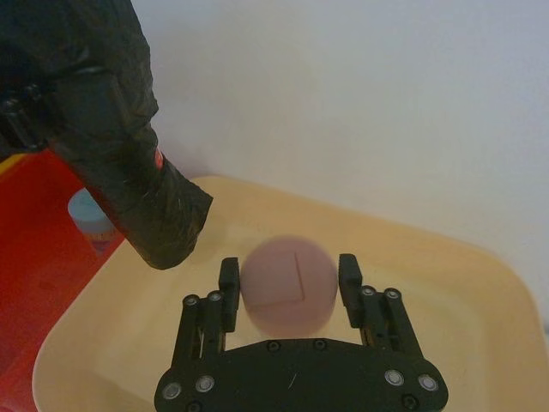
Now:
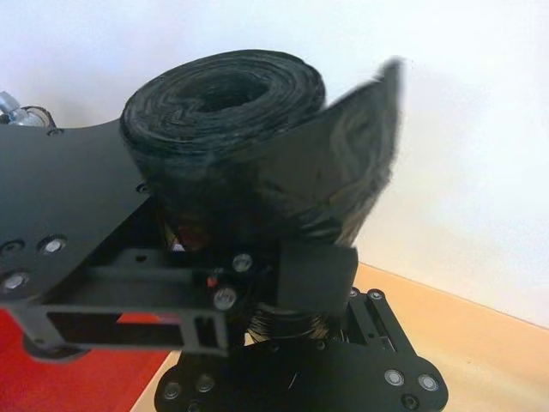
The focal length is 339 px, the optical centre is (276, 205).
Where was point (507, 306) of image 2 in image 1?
[399, 216]
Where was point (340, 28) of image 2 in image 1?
out of view
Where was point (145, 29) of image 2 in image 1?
out of view
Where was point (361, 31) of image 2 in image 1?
out of view
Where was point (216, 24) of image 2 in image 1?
out of view
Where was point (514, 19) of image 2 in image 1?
out of view
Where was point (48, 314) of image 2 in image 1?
on the gripper
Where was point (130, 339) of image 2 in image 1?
out of view
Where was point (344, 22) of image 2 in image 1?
out of view
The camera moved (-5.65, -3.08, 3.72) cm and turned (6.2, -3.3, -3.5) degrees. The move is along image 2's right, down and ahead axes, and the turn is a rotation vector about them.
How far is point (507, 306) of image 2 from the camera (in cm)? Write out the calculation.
Same point in image 1: (399, 216)
Lens distortion: small
With the camera's turn undone = (399, 216) rotated by (-6.2, 3.3, 3.5) degrees = (421, 262)
Disparity in x = 421 - 507 = -86 px
Pixels from centre = 421 - 276 = 145 px
Depth = (focal length * move right - pixels from centre * move ahead) / disparity = (339 * (-5.65) - 145 * 3.72) / (-86) = (-1915.35 - 539.4) / (-86) = -2454.75 / (-86) = 28.5 cm
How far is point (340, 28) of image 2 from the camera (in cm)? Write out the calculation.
Same point in image 1: out of view, so can't triangulate
Depth by eye: about 20.9 cm
